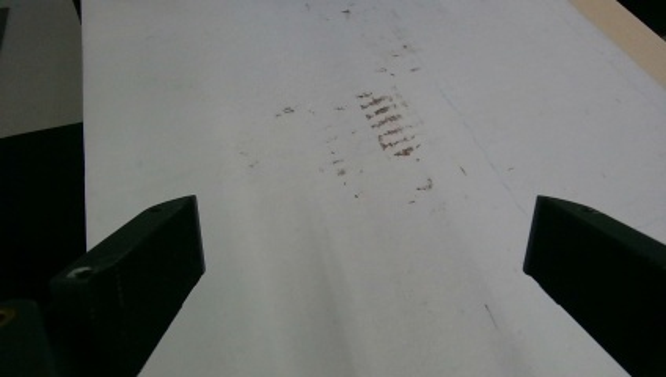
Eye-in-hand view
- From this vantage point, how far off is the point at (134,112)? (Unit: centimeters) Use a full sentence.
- Measured from the camera, the point at (134,112) is 28.5 cm away.
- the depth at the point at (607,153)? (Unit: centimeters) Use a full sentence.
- In camera coordinates, the point at (607,153) has a depth of 27.9 cm.
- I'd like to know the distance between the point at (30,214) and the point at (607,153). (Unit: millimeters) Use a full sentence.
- The Euclidean distance from the point at (30,214) to the point at (607,153) measures 554 mm.
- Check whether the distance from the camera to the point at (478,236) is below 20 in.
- Yes.
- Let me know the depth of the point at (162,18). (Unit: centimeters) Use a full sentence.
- From the viewpoint of this photo, the point at (162,18) is 34.3 cm away.
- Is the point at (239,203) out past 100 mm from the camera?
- Yes.
